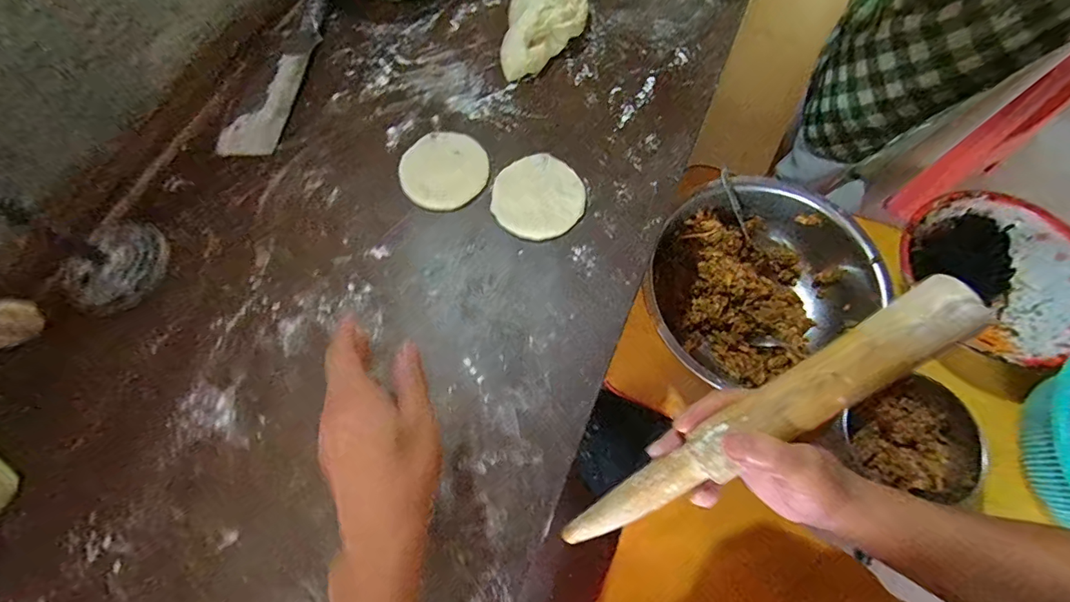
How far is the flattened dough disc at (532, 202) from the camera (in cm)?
49.4
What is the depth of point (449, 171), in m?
0.511
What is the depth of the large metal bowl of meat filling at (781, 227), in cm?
59.1
